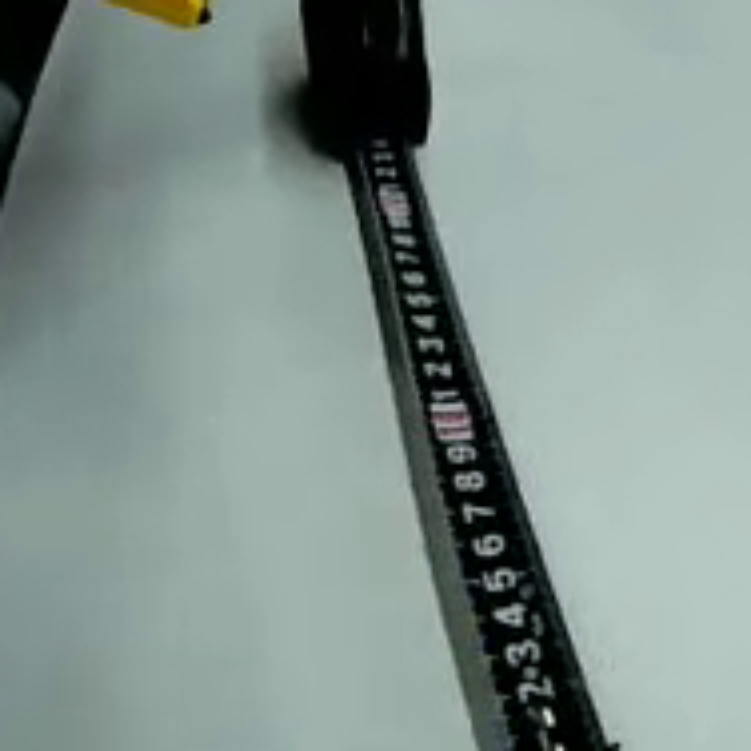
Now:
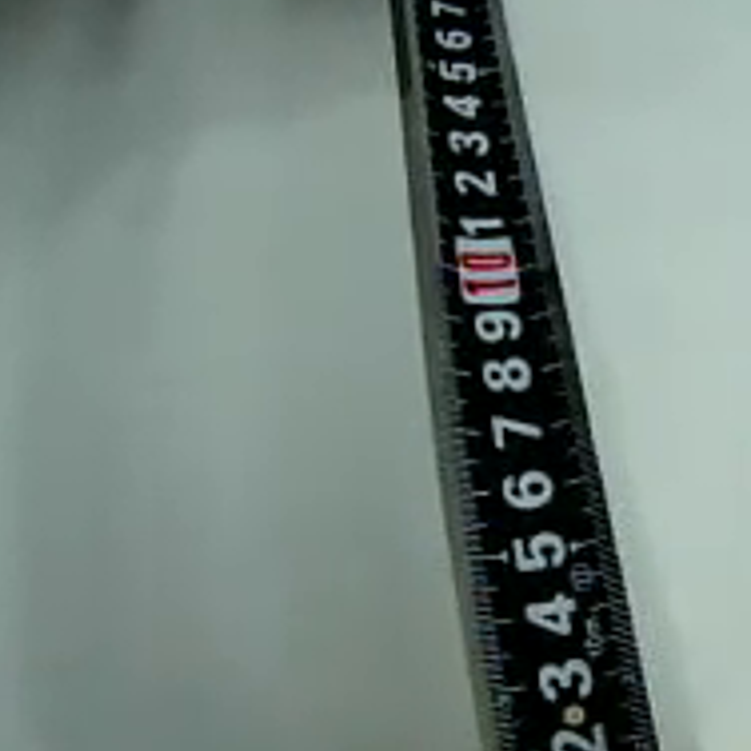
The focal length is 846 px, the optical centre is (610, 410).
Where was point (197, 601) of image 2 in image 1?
[248, 514]
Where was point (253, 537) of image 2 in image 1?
[286, 474]
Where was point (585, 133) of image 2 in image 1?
[476, 251]
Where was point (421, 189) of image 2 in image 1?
[385, 276]
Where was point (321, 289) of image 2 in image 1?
[322, 340]
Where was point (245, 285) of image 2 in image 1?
[272, 341]
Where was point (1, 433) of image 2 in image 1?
[93, 436]
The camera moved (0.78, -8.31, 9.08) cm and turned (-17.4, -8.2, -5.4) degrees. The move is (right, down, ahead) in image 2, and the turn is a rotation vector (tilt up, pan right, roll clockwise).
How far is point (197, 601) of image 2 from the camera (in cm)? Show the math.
Match in image 1: (248, 514)
Lens distortion: too large to triangulate
Estimated depth ≈ 14.0 cm
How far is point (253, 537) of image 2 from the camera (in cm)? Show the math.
Match in image 1: (286, 474)
Lens distortion: too large to triangulate
Estimated depth ≈ 14.3 cm
